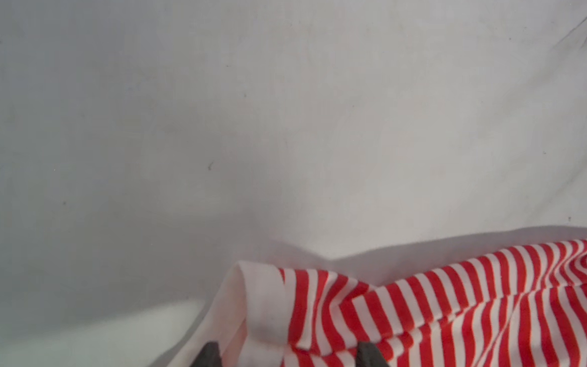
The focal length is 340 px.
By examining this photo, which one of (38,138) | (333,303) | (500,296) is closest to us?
(38,138)

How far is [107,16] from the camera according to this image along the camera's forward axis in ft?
0.331

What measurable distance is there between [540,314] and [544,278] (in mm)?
17

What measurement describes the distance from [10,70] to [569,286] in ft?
0.781

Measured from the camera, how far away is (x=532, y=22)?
0.503ft

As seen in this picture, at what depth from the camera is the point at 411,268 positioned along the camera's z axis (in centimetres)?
14.2

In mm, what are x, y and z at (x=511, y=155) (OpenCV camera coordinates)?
(100, -12, 155)

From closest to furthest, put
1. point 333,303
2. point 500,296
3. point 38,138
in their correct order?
point 38,138 → point 333,303 → point 500,296

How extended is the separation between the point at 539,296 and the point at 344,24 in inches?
5.77

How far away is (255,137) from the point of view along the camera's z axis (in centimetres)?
11.8

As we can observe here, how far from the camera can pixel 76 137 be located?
0.101 meters

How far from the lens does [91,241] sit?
4.12 inches

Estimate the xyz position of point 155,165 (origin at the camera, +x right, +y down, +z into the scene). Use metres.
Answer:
(-0.044, -0.005, 0.109)

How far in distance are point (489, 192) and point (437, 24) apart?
0.072 meters

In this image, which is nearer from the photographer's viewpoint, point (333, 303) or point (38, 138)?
point (38, 138)

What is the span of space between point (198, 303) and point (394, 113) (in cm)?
9.8

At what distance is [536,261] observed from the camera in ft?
0.502

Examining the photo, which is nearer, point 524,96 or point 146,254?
point 146,254

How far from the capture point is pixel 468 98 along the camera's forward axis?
0.145 meters

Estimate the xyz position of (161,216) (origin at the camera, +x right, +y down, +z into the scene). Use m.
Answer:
(-0.043, 0.010, 0.110)

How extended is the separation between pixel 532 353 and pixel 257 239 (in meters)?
0.138

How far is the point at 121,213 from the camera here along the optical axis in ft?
0.350
